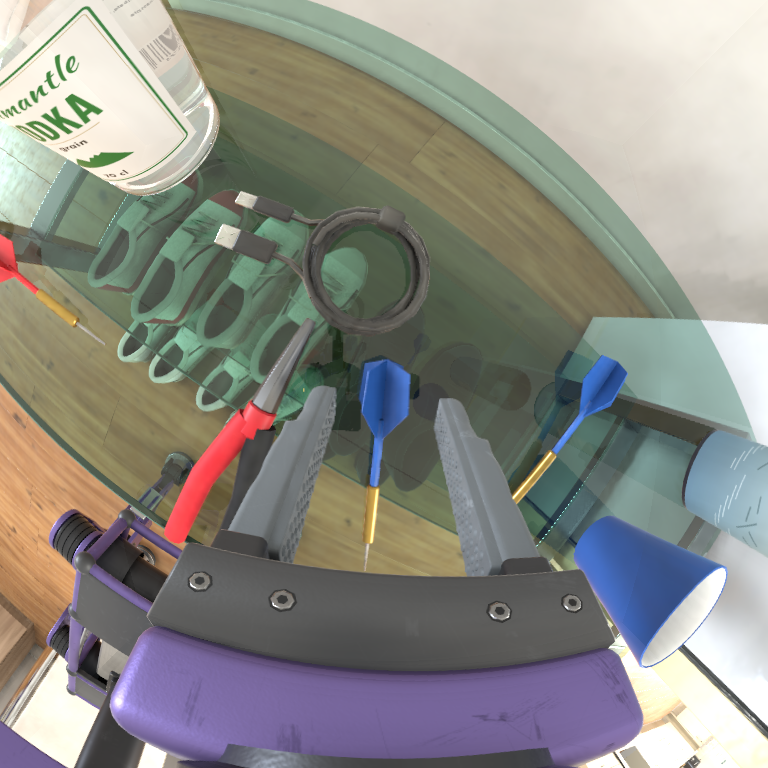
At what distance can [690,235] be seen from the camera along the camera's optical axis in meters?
0.577

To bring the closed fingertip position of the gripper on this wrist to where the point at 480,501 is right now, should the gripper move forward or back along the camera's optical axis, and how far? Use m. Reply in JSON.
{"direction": "back", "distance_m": 0.072}

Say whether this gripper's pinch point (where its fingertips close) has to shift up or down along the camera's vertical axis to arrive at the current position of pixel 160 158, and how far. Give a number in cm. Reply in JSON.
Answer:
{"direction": "up", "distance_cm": 12.8}

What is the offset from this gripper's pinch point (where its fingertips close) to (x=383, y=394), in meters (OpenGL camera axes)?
(-0.001, 0.006, -0.023)

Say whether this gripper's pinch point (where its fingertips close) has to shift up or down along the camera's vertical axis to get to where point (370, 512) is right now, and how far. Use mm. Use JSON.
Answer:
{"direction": "down", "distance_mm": 67}

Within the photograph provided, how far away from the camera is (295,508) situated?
0.088 metres

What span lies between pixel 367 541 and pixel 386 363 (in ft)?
0.379

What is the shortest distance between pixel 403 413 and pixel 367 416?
19 millimetres

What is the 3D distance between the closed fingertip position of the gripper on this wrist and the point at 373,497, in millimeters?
67

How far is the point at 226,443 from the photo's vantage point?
0.181m

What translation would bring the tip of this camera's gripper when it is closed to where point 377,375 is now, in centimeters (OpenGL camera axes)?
(-0.4, 1.6, -1.5)

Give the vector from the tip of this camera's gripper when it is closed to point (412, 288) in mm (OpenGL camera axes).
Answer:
(15, 64, -21)

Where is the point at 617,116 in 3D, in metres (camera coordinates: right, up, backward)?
(0.471, 0.540, -0.454)

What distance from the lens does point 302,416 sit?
13.3cm

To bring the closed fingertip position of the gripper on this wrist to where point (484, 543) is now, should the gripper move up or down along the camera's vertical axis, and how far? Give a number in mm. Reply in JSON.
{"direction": "down", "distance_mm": 28}

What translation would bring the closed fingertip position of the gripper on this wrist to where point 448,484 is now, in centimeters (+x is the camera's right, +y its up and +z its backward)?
(2.3, -2.6, 4.2)

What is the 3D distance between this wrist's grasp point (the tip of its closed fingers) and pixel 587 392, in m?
0.137

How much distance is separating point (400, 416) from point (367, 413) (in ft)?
0.058

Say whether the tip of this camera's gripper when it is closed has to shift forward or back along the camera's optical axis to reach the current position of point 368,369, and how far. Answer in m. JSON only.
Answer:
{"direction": "forward", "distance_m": 0.028}

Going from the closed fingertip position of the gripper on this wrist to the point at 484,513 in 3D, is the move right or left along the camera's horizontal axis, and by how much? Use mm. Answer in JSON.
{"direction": "right", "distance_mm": 27}
